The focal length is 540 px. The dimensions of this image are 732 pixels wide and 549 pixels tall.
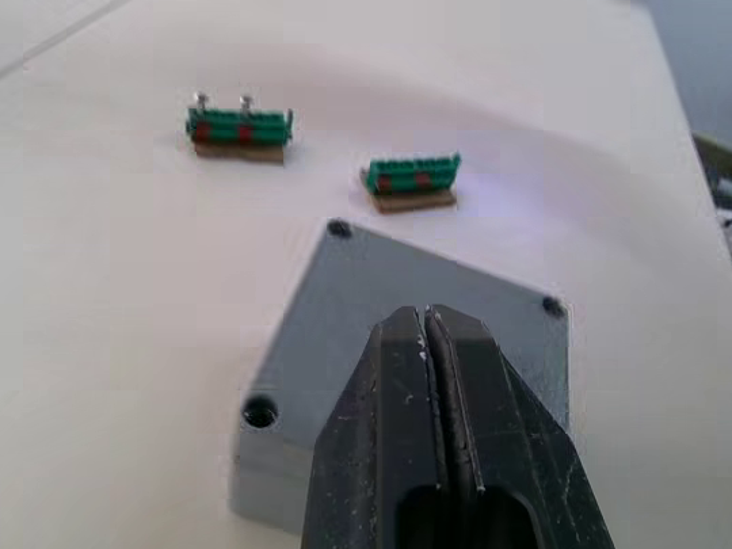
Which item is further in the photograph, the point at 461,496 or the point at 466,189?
the point at 466,189

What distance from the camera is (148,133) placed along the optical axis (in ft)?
0.731

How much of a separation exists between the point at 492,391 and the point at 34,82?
0.242 m

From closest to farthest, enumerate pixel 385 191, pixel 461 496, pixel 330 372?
pixel 461 496
pixel 330 372
pixel 385 191

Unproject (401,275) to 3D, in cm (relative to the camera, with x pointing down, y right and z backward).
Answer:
(0.0, 1.0, -14.4)

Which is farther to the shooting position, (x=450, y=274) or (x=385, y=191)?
(x=385, y=191)

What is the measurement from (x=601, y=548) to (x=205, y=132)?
209 millimetres

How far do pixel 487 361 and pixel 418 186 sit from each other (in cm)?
16.9

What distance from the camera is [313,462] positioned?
0.199 feet

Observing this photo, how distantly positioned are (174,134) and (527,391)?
20.2cm

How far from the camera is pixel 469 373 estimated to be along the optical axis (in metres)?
0.071

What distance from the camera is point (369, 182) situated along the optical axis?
0.230 meters

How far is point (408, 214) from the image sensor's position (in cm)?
23.2

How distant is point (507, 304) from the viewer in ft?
0.480

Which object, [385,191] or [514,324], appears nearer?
[514,324]

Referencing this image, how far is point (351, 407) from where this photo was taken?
0.225 feet

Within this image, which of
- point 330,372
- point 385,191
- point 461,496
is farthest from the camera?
point 385,191

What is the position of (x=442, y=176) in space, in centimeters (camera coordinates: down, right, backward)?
(-4.3, 3.4, -23.8)

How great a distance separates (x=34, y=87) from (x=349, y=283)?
179mm

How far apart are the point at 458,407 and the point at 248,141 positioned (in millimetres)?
190

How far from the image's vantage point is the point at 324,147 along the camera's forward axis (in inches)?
9.76

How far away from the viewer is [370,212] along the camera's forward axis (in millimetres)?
228

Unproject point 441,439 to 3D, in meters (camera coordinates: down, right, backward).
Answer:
(0.019, 0.009, -0.060)
